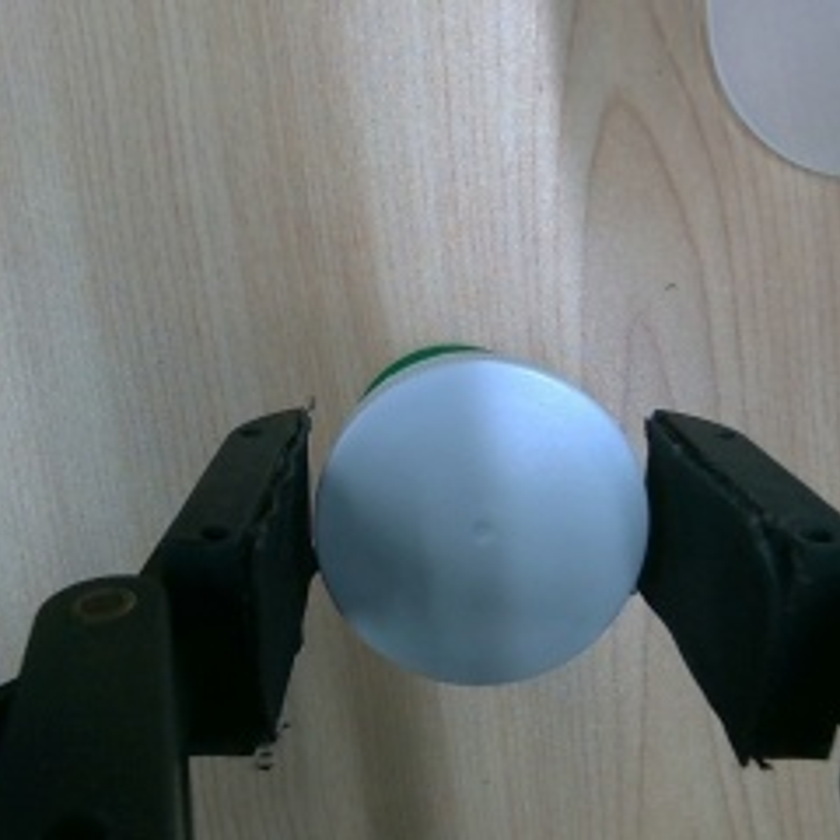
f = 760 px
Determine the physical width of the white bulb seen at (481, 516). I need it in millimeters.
37 millimeters.
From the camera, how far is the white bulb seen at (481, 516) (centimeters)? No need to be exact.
8 centimeters.
